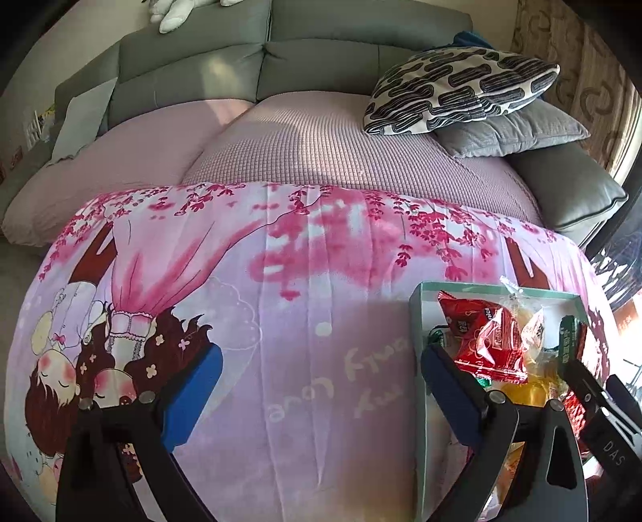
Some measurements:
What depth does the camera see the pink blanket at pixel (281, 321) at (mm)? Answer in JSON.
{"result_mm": 212}
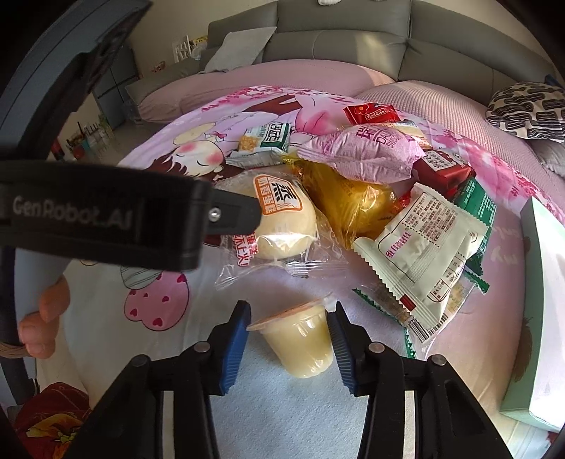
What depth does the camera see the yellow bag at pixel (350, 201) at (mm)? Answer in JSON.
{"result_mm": 127}
